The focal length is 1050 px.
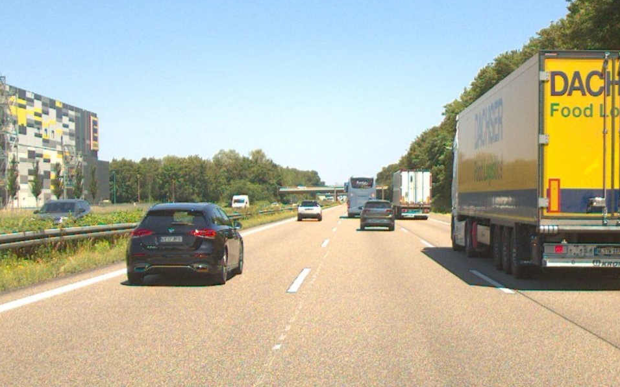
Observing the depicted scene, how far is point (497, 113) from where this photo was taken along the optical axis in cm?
2338

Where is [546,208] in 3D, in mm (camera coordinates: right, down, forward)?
(3948, 237, 17333)

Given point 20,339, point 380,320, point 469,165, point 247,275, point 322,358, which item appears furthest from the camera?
point 469,165

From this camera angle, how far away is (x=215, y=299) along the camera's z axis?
1658 centimetres

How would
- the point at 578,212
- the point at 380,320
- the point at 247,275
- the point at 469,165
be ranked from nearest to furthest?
1. the point at 380,320
2. the point at 578,212
3. the point at 247,275
4. the point at 469,165

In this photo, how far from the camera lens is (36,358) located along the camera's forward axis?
10.4 m

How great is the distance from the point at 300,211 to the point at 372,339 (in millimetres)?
65824

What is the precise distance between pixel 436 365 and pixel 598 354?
1.80 metres

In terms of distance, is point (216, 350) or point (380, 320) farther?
point (380, 320)

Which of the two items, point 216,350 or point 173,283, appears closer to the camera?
point 216,350

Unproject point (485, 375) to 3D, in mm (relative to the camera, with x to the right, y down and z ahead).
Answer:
(1561, 1542, 9246)

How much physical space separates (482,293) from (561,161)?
2466 mm

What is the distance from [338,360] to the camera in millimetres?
10282

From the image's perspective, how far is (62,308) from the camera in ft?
49.8

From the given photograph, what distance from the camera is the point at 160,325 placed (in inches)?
513

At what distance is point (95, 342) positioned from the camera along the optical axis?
37.7 feet

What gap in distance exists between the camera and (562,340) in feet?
37.9

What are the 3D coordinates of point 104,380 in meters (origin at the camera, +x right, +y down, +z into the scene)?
(-1.74, 1.52, 8.98)

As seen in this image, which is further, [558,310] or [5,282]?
[5,282]

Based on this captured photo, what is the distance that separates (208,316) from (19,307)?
9.76 ft

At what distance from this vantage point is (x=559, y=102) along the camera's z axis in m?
16.5

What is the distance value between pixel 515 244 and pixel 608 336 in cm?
979

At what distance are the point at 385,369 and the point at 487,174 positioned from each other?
15.8m
